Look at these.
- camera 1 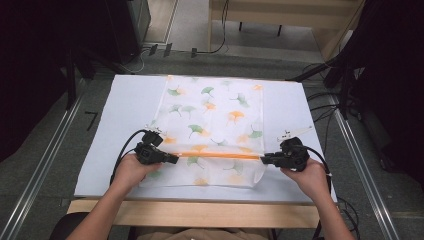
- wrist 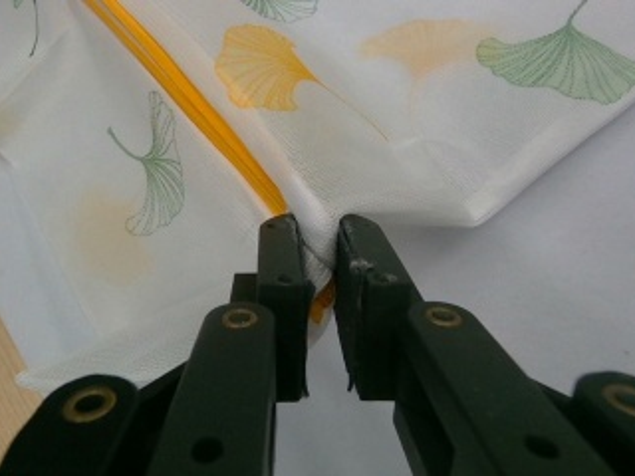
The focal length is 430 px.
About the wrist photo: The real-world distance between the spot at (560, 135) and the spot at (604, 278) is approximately 54 millimetres.
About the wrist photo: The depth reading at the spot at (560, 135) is 163 millimetres.
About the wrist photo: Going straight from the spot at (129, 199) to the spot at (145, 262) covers 31 millimetres.
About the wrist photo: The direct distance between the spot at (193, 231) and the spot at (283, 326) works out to 109 millimetres.
